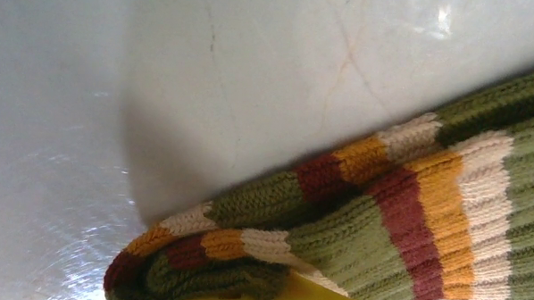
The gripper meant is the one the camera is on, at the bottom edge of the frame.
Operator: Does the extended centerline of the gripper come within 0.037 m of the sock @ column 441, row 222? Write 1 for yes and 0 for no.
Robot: 0
